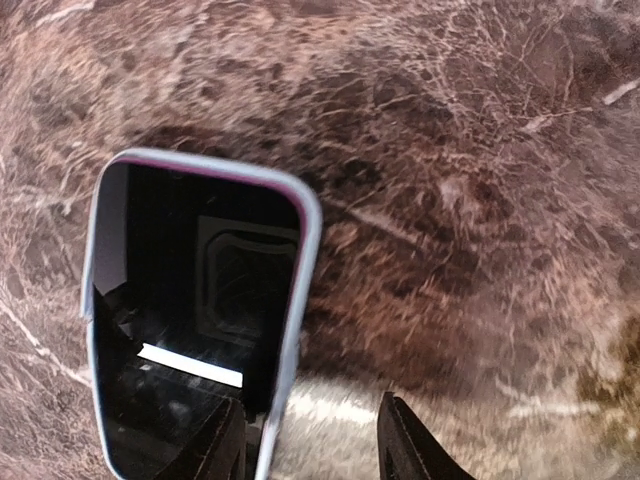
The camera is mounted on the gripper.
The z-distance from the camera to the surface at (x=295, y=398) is 11.1 cm.
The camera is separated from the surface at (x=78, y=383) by 12.6 cm.
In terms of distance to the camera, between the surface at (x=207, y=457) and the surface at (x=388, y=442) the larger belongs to the surface at (x=388, y=442).
